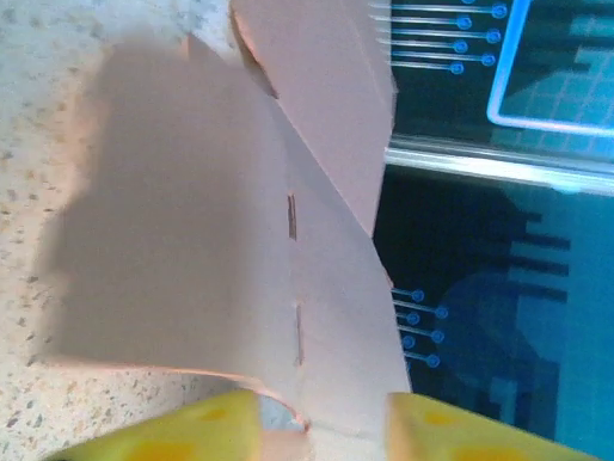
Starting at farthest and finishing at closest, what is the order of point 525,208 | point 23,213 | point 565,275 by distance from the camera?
point 525,208, point 565,275, point 23,213

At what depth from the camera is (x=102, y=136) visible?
142mm

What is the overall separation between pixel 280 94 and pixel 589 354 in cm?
59.9

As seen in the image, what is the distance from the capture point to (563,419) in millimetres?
597

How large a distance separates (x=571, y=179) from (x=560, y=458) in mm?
794

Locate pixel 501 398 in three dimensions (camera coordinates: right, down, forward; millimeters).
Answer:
(266, 230, 623)

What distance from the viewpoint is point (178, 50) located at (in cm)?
17.2

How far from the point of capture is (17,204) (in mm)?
118

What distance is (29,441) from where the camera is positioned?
13.3 centimetres

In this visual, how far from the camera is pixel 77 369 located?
14.7 centimetres

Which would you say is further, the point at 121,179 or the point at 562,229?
the point at 562,229

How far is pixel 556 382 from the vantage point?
0.620m

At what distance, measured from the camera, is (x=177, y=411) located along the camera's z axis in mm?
79

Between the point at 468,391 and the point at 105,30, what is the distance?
63.8cm

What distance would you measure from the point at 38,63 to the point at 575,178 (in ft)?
2.629

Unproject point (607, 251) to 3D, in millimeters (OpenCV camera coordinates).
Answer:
(459, 32, 695)

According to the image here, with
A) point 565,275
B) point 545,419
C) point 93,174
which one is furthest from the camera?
point 565,275

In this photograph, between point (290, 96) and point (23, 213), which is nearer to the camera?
point (23, 213)

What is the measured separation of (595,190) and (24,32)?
820mm

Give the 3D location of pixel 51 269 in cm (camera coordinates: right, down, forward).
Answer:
(-7.2, 1.1, 13.1)

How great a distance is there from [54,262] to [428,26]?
23.75 inches

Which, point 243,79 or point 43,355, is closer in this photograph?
point 43,355

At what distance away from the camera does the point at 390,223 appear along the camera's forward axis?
2.557 ft
